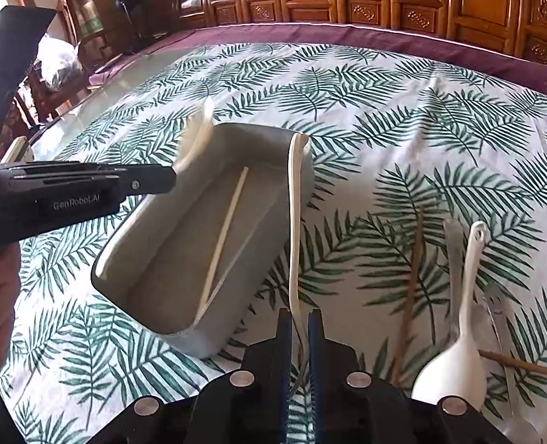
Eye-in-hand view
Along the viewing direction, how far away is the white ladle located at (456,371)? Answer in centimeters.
14.6 cm.
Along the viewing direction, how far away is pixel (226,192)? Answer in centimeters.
31.5 cm.
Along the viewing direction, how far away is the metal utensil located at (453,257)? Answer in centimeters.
21.9 cm.
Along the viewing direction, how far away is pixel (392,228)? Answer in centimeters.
25.1 cm.
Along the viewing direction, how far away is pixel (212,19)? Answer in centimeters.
133.3 cm.
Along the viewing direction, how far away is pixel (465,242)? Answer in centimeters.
22.5 cm.
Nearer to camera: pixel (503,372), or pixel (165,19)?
Pixel (503,372).
